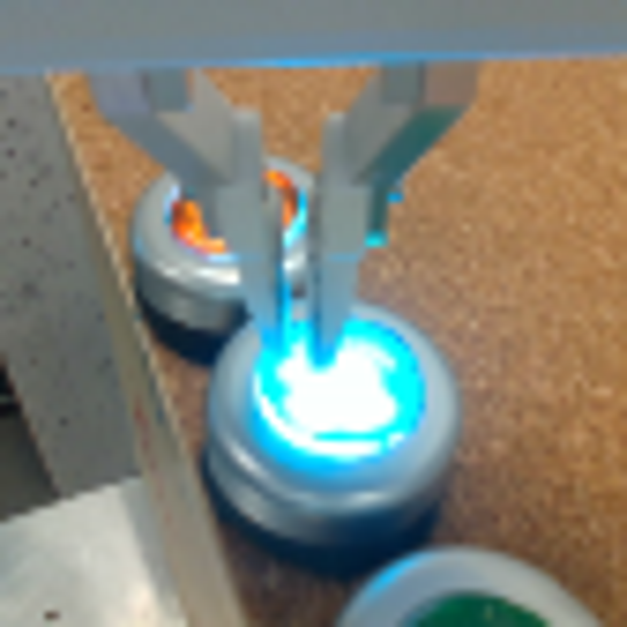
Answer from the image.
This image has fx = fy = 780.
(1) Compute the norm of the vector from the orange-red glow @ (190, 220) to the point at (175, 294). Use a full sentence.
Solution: The vector from the orange-red glow @ (190, 220) to the point at (175, 294) has a length of 2.3 centimeters.
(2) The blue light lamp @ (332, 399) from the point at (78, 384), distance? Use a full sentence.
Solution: The blue light lamp @ (332, 399) and the point at (78, 384) are 114.9 centimeters apart.
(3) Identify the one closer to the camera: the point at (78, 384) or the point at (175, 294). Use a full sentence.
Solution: Of the point at (78, 384) and the point at (175, 294), nearest the camera position is the point at (175, 294).
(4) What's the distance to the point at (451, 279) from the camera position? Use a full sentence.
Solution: The point at (451, 279) is at a depth of 27.9 centimeters.
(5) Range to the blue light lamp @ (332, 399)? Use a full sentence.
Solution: The camera's distance to the blue light lamp @ (332, 399) comes out to 19.0 centimeters.
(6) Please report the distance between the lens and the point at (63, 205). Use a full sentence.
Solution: The camera's distance to the point at (63, 205) comes out to 103.0 centimeters.
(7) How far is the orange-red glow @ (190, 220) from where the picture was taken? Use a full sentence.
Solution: The estimated depth of the orange-red glow @ (190, 220) from the camera is 23.6 centimeters.
